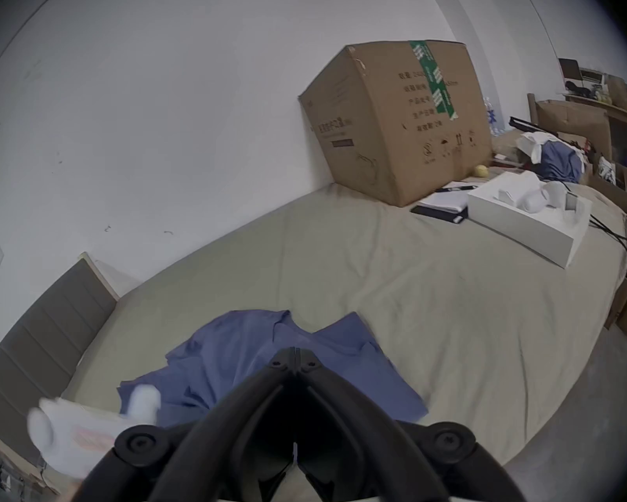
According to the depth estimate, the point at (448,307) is 302 millimeters from the camera.
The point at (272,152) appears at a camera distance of 1030 millimeters.
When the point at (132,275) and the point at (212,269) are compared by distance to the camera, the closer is the point at (212,269).
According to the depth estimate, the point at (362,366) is 258 millimeters from the camera.
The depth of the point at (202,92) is 807 millimeters.
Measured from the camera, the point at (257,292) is 523 millimeters away.
